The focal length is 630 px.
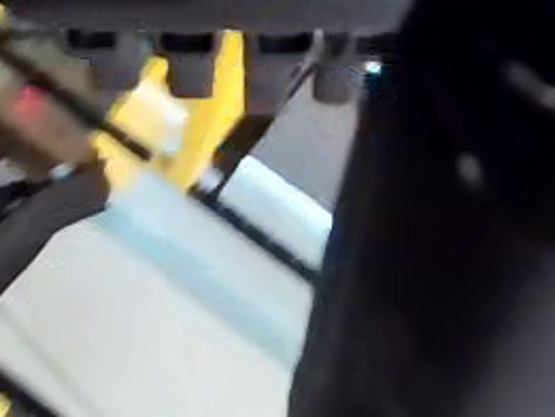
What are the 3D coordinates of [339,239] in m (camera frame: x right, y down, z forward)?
(0.006, 0.003, 0.061)

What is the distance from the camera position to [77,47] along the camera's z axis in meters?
0.09

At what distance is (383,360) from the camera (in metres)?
0.06

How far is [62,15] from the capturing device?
0.07m

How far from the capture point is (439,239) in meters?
0.05

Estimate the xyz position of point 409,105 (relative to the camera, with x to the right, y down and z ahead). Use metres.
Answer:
(0.010, -0.008, 0.051)

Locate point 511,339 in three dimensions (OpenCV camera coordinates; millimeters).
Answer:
(16, 9, 47)

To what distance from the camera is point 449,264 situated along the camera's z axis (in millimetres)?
49

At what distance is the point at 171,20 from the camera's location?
0.222 feet

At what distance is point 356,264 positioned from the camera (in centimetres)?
5.7

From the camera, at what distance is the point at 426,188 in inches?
1.97

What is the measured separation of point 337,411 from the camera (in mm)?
60

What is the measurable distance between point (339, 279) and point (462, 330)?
0.01 metres
